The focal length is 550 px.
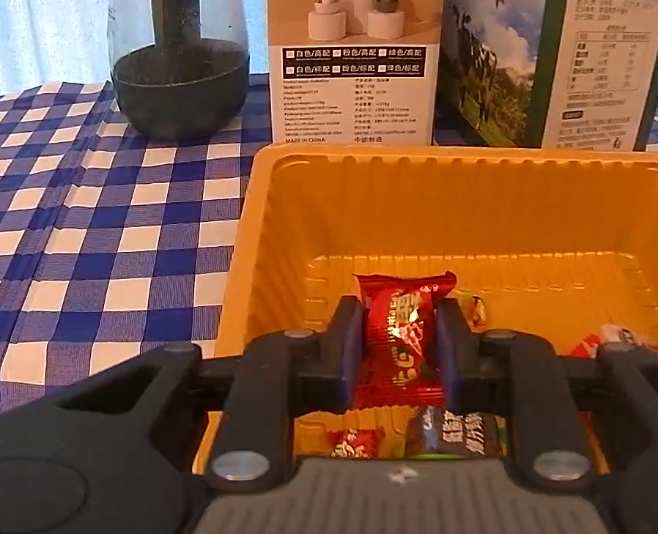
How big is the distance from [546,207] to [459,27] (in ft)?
0.632

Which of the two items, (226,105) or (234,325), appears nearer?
(234,325)

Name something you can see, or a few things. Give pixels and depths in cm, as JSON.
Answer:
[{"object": "orange tray", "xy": [491, 167], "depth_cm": 30.0}, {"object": "checkered table", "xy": [12, 225], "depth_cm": 36.0}, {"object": "red snack", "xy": [398, 335], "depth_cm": 14.0}, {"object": "jar", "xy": [176, 44], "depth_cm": 42.2}]

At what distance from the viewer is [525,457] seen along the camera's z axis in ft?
0.207

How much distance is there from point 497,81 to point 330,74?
0.416 feet

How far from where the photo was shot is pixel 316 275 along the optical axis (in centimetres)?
32.3

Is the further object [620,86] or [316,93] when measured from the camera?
[316,93]

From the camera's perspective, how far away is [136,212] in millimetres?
378

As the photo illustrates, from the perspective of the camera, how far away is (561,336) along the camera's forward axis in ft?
0.936

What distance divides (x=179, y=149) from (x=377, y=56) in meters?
0.183

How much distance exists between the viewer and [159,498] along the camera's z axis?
59 millimetres

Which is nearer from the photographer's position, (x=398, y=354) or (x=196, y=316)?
(x=398, y=354)

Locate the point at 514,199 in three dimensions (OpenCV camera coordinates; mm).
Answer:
(110, -39, 311)

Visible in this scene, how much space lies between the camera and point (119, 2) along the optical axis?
1.266 ft

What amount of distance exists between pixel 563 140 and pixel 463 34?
4.95 inches

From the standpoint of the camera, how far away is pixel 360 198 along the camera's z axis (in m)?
0.314

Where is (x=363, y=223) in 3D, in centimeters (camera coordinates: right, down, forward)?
(2.0, -2.6, 32.3)

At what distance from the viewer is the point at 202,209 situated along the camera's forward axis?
37.9 cm
